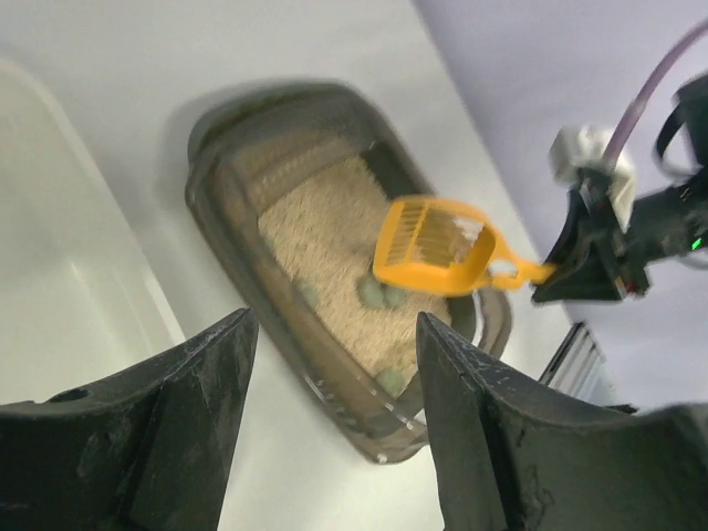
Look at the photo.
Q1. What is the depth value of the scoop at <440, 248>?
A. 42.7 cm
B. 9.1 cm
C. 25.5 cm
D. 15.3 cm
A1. A

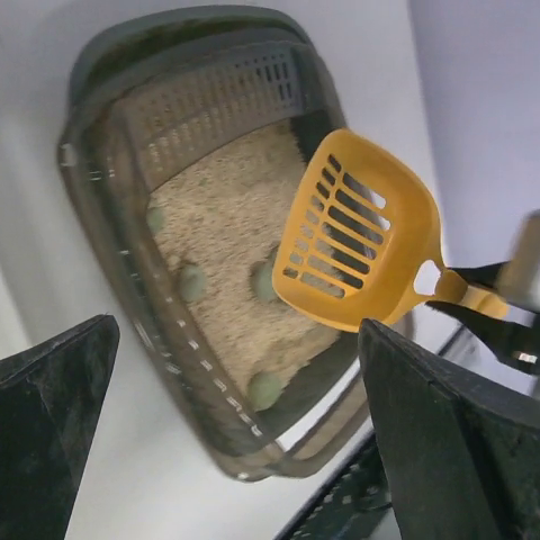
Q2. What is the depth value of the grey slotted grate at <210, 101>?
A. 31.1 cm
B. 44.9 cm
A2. A

